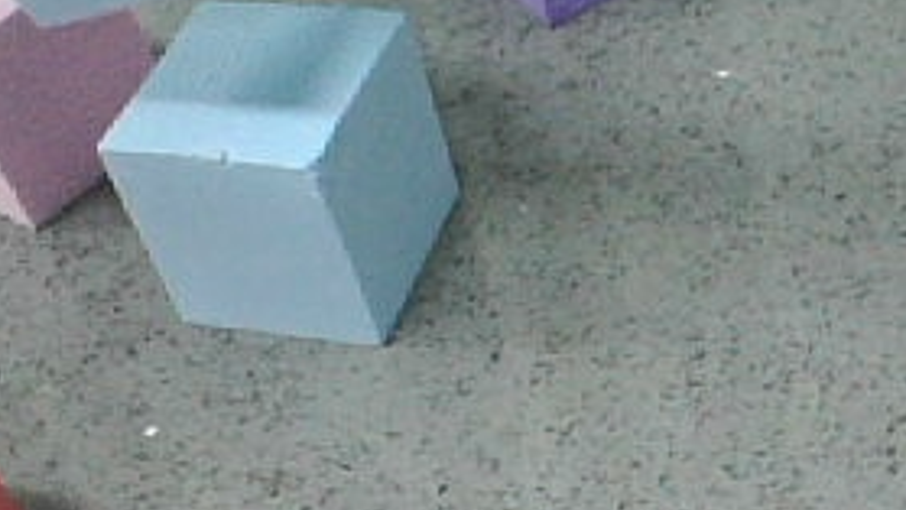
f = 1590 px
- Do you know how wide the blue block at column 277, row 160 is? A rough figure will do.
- About 4 in across.
